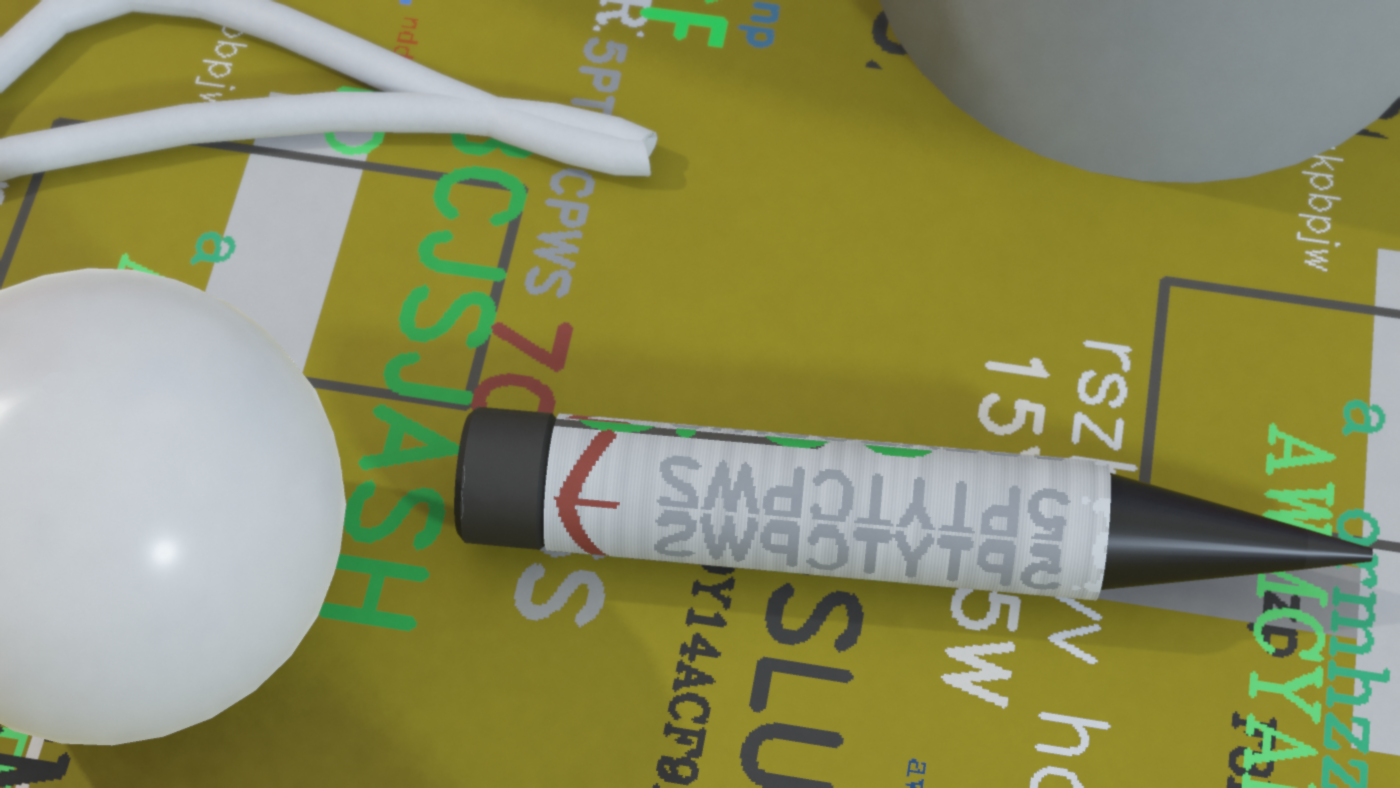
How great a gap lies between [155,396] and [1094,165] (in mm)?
146

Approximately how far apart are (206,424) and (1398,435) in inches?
6.29

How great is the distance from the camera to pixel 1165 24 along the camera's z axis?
0.345 m

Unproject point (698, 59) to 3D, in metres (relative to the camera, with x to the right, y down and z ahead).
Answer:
(0.000, -0.049, 0.386)

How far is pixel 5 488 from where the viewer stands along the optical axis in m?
0.288

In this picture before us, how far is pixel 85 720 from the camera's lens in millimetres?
300

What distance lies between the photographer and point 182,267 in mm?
367

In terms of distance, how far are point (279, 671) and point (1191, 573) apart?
116 millimetres

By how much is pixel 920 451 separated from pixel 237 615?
3.52 inches

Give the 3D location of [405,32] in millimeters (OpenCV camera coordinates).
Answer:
(-43, -53, 389)

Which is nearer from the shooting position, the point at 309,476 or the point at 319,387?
the point at 309,476

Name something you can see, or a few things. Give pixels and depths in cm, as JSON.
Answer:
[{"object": "marker", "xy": [852, 508], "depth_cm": 32.8}]

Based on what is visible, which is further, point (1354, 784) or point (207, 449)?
point (1354, 784)

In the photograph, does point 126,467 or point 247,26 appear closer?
point 126,467

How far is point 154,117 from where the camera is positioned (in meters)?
0.374

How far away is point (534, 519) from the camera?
0.332 meters

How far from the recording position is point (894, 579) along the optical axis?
1.096 ft

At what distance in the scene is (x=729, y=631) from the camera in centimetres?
33.8
